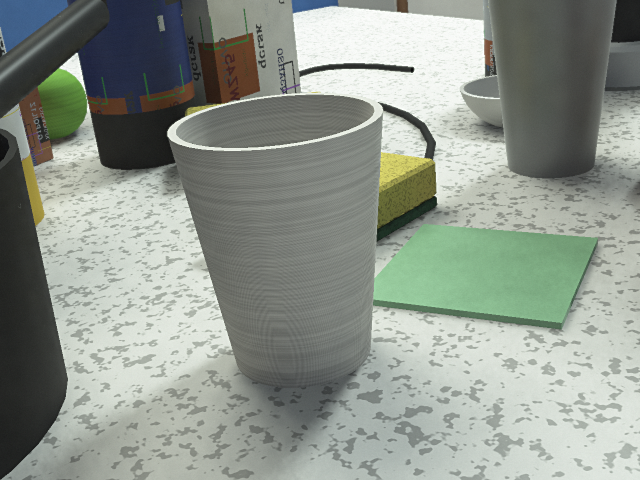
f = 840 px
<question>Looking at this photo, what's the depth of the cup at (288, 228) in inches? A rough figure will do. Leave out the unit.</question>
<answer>11</answer>
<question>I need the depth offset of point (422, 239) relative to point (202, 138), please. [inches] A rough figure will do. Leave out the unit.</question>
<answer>4</answer>
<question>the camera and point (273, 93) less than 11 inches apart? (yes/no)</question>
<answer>no</answer>
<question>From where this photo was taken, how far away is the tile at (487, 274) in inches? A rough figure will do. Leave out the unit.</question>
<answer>15</answer>
